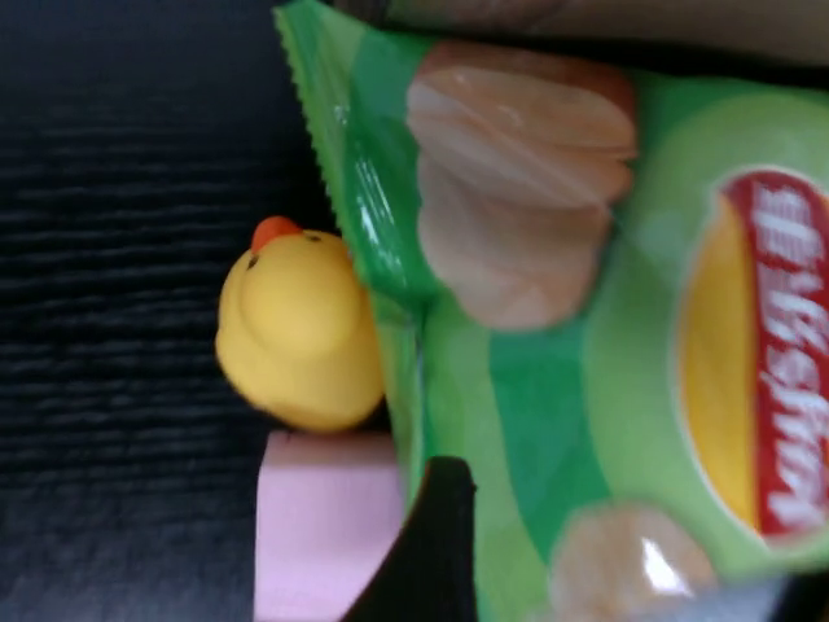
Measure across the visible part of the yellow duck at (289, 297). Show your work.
Actual size: about 5.0 cm
Endpoints: (278, 217), (308, 429)
Size in pixels = sqrt((308 - 278)^2 + (429 - 217)^2) = 214 px
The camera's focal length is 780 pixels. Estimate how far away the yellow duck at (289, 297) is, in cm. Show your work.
Distance = focal length * actual size / size in pixels = 780 * 5.0 / 214 = 18.2 cm
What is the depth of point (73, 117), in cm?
20.1
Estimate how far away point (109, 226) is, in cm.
20.3
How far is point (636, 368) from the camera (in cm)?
14.5
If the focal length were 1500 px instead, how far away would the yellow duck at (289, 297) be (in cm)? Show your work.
Distance = focal length * actual size / size in pixels = 1500 * 5.0 / 214 = 35.0 cm
